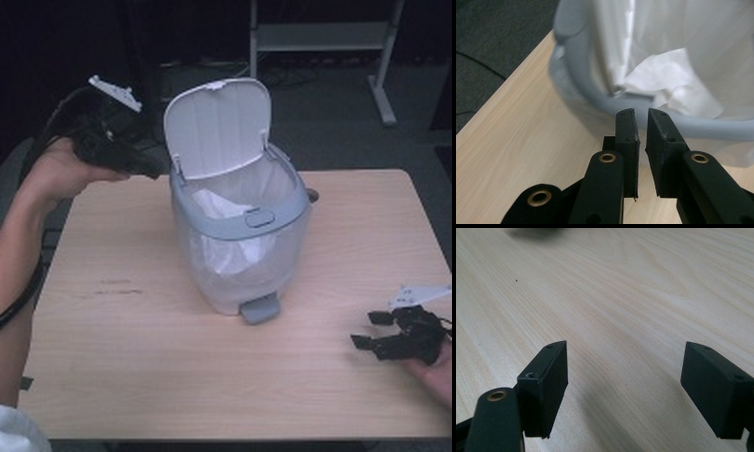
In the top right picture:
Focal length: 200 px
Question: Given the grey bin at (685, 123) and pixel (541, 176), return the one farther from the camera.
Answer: pixel (541, 176)

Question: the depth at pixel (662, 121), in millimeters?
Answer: 91 millimeters

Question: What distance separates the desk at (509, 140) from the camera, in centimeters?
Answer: 38.9 centimeters

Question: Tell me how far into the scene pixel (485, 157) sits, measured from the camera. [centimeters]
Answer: 37.8 centimeters

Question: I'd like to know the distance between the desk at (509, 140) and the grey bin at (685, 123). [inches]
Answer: 13.8 inches

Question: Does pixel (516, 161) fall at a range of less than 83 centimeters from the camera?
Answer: yes

